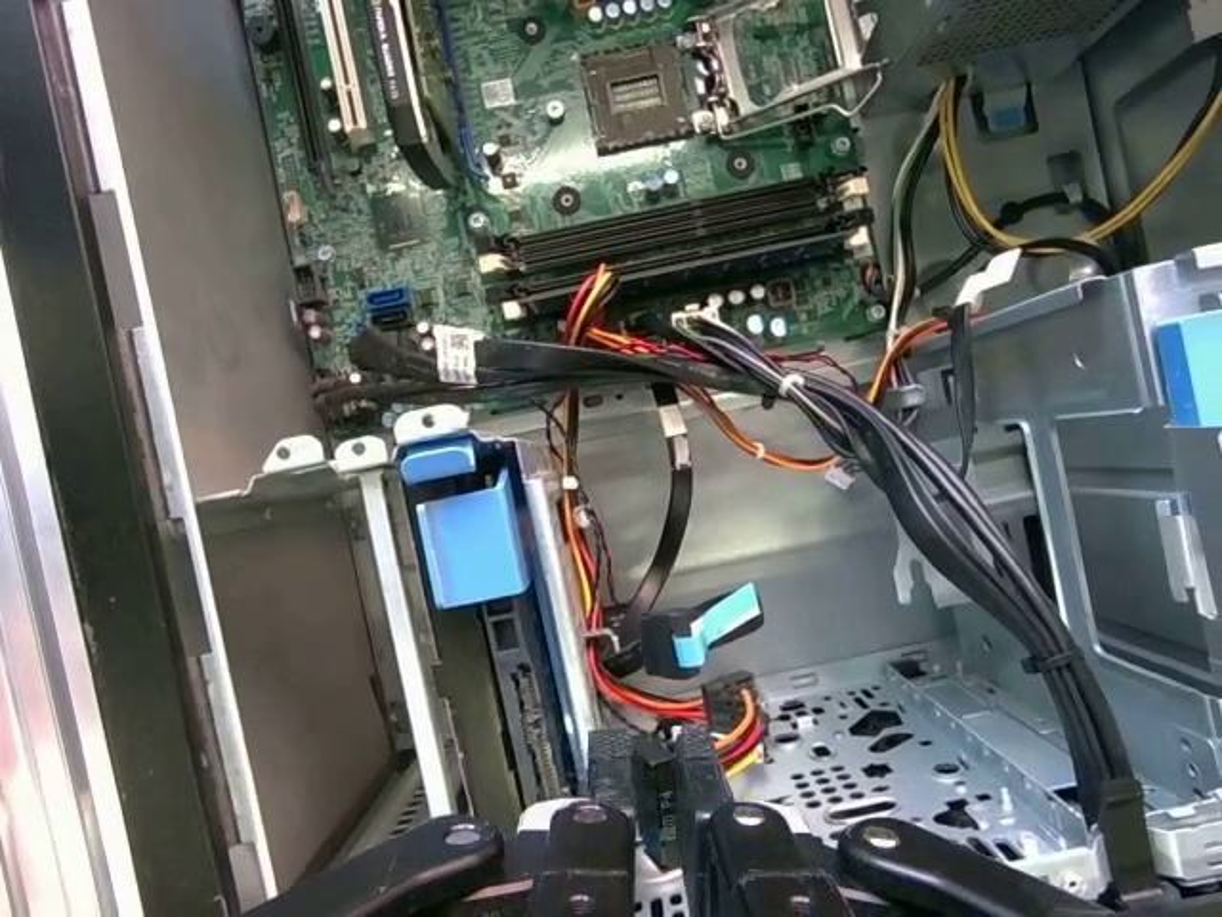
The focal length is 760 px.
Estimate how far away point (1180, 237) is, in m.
0.291
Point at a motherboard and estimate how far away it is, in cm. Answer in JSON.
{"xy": [478, 151], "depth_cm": 31.9}
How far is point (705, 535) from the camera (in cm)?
33.8
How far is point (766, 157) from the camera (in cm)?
31.9
